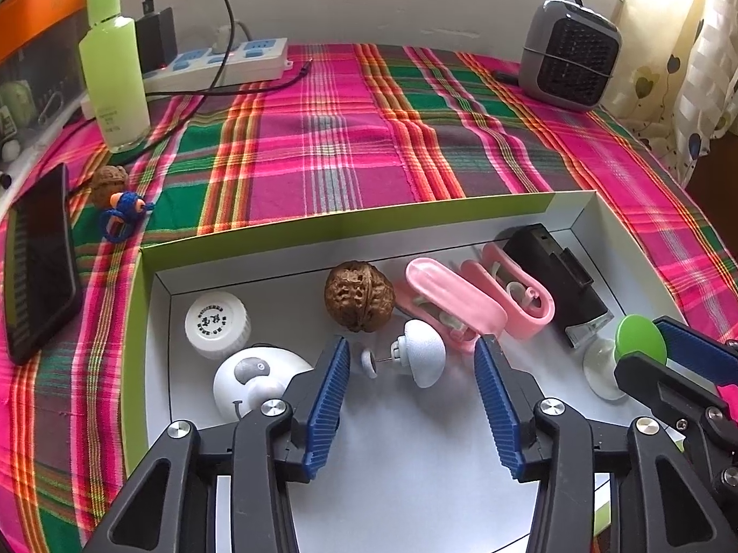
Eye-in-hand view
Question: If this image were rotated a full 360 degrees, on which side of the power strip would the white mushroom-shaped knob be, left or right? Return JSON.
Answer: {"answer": "right"}

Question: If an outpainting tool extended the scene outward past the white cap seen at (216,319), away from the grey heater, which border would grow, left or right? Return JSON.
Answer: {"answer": "left"}

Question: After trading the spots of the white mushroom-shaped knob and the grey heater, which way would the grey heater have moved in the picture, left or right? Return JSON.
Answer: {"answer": "left"}

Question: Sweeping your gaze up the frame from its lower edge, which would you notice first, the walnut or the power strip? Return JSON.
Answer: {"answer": "the walnut"}

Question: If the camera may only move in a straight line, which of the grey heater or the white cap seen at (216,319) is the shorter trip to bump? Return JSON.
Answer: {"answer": "the white cap"}

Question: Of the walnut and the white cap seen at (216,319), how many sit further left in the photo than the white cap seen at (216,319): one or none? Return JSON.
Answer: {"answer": "none"}

